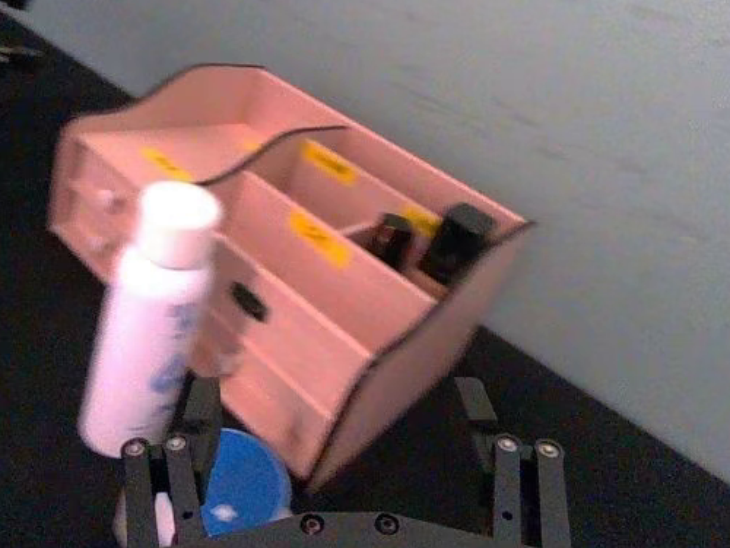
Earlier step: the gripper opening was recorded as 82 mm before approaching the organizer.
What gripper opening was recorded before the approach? 82 mm
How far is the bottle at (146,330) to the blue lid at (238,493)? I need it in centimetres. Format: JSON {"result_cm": 7.9}
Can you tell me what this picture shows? A pink desktop organizer with yellow labels stands on a black surface by a pale wall, with a white bottle and a round blue object in front of it and dark gripper fingers at the bottom edge.
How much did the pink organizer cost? I can't tell its price from the photo.
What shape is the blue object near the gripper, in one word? Round
